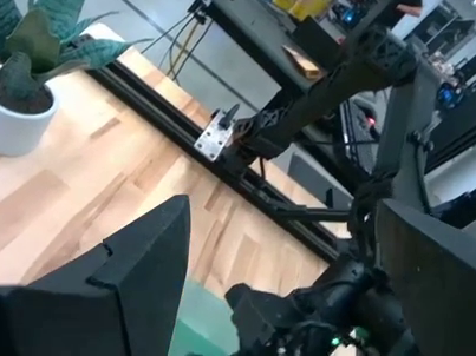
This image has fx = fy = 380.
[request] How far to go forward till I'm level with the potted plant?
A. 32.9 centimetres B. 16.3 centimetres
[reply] A
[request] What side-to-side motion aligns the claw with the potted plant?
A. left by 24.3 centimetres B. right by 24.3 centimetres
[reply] A
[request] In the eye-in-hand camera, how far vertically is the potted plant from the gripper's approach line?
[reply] up by 1.4 centimetres
